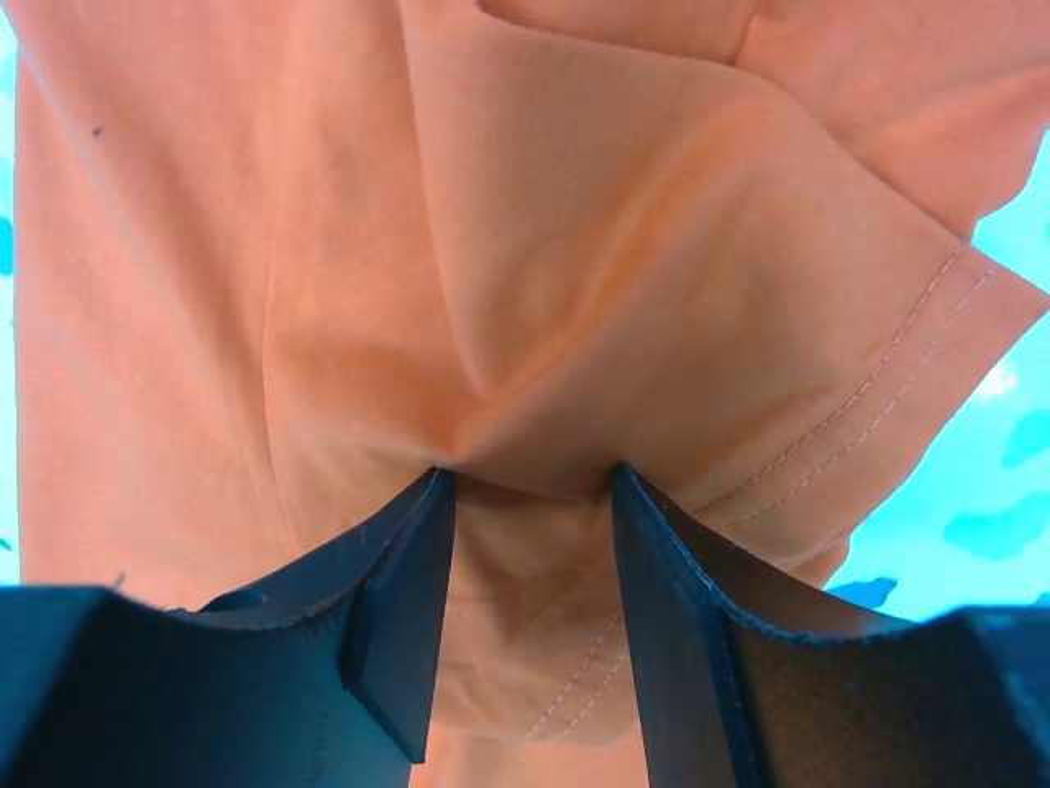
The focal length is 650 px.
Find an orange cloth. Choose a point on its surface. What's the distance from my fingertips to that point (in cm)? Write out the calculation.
Where the fingertips would meet: pixel (532, 482), depth ≈ 14.9 cm
Orange cloth: pixel (345, 247), depth ≈ 14.0 cm
Ahead = object depth - fingertip depth = 14.0 - 14.9 = -0.9 cm
Right of the fingertips ≈ -4.0 cm
Down from the fingertips ≈ -5.2 cm
Distance = sqrt(ahead^2 + right^2 + down^2) = sqrt((-0.9)^2 + (-4.0)^2 + (-5.2)^2) = 6.6 cm
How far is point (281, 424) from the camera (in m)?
0.152
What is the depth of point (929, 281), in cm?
12.6
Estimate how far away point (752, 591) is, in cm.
7.8
